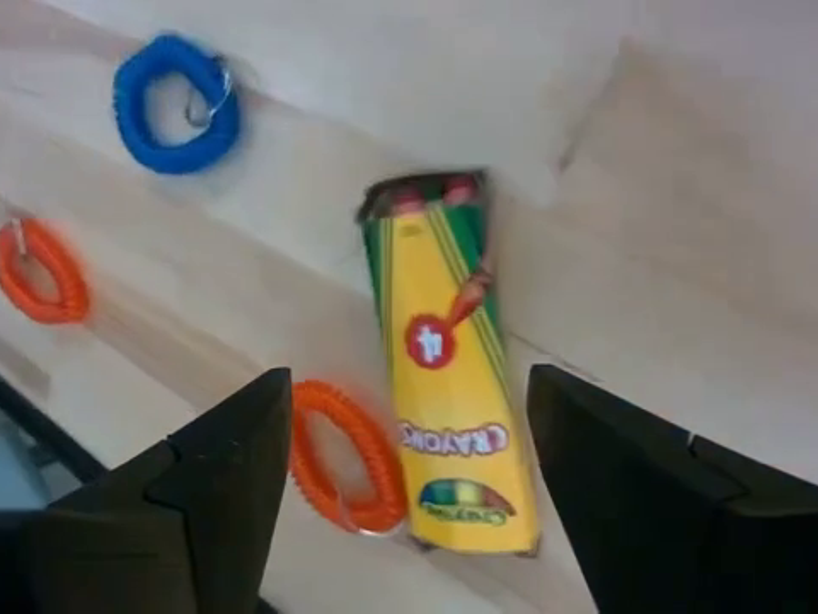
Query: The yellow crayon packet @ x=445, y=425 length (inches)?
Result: My estimate is 4.1 in.
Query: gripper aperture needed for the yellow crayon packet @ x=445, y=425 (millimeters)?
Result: About 33 mm, judging by the image.
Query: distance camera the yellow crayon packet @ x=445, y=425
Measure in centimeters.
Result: Estimated at 14.9 cm.
